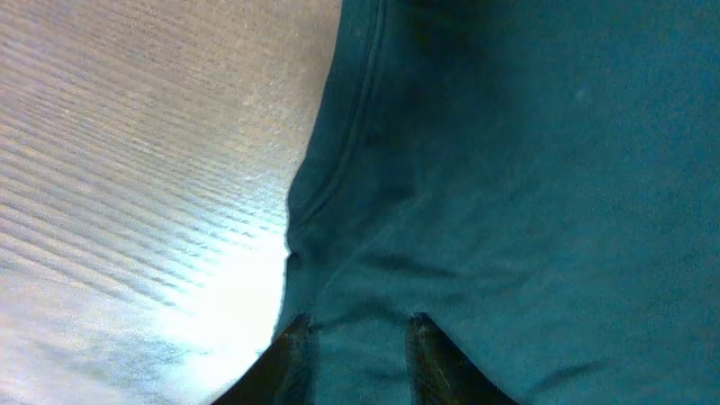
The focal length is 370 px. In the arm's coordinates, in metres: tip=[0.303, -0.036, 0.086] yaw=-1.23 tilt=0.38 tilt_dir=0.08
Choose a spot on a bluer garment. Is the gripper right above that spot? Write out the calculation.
Bluer garment: at (503, 201)
Going straight down, the gripper lands at: (342, 250)
Gap right in the image ≈ 0.087 m
Gap up in the image ≈ 0.026 m
Image right, in the arm's axes = (cos(yaw), sin(yaw)) = (cos(-1.23), sin(-1.23)) = (0.334, -0.942)
Image up, in the arm's axes = (-sin(yaw), cos(yaw)) = (0.942, 0.334)
Move = gap right × image right + gap up × image up = 0.087 × (0.334, -0.942) + 0.026 × (0.942, 0.334) = (0.054, -0.073) m
Target = tip + move = (0.303, -0.036) + (0.054, -0.073) = (0.357, -0.109) m
Length of the move = √(0.054² + (-0.073)²) = 0.091 m
Lined up (within 0.02 m)? 0.091 ≥ 0.02, so no
